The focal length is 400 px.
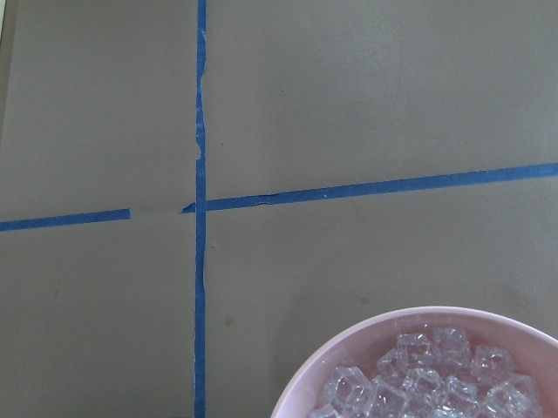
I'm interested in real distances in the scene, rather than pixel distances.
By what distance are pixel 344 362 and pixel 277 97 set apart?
23.4cm

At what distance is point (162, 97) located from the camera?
40.2cm

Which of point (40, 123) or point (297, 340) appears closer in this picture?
point (297, 340)

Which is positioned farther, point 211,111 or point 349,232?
point 211,111

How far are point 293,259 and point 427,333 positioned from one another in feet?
0.40

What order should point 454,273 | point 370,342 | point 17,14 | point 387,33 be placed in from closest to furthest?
point 370,342
point 454,273
point 387,33
point 17,14

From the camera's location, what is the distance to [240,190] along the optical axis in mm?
363

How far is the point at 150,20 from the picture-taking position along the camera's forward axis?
1.395 ft

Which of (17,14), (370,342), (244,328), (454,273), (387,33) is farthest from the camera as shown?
(17,14)

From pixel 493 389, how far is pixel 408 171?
167 millimetres

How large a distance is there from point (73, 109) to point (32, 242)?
144 millimetres

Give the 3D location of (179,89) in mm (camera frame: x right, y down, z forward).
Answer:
(-100, -118, 399)

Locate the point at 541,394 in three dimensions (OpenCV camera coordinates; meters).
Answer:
(0.163, 0.116, 0.249)

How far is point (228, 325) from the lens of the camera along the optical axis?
342 millimetres

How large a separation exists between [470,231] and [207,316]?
0.741ft

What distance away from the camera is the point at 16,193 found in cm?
42.2

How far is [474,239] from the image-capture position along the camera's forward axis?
0.31m

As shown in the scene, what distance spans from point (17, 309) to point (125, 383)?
0.14 metres

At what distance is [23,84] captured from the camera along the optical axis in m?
0.45

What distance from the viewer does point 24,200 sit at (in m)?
0.42

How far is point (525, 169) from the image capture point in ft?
1.02

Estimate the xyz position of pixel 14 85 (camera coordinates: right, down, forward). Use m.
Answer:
(-0.300, -0.138, 0.453)

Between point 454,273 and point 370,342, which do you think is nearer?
point 370,342
